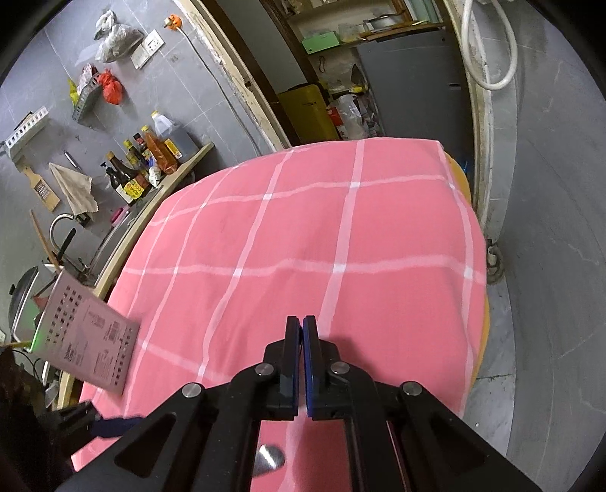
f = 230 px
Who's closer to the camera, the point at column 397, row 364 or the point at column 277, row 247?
The point at column 397, row 364

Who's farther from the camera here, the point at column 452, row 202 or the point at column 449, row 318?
The point at column 452, row 202

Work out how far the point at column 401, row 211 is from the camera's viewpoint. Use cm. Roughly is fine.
18 centimeters

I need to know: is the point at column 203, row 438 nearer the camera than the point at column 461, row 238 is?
Yes

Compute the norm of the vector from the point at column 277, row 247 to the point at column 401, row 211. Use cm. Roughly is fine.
12 centimeters

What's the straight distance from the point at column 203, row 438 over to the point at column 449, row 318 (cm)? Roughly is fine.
14 centimeters

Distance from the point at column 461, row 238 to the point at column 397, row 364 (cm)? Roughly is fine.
11 centimeters

